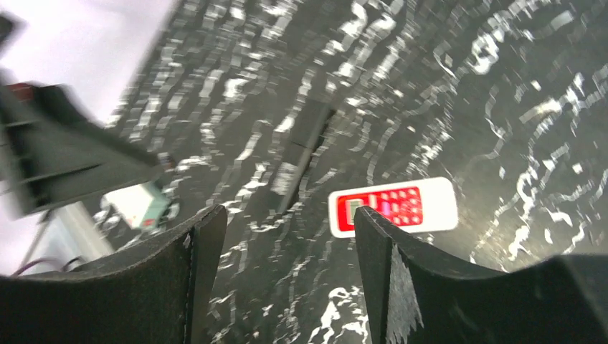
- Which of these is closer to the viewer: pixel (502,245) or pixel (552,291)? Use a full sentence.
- Measured from the camera, the closer of pixel (502,245) and pixel (552,291) is pixel (552,291).
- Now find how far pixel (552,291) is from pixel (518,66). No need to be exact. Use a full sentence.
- Measured point to point, pixel (518,66) and pixel (552,291) are 37 cm apart.
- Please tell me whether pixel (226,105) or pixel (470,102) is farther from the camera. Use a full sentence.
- For pixel (226,105) versus pixel (470,102), the deeper object is pixel (226,105).
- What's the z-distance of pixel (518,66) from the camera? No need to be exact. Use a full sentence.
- The camera is separated from pixel (518,66) by 32 cm.
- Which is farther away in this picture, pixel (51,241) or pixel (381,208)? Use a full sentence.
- Of the pair pixel (51,241) and pixel (381,208), the one farther out is pixel (51,241).
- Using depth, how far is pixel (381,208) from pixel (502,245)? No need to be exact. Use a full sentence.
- The distance from pixel (381,208) to pixel (502,245) is 12 cm.
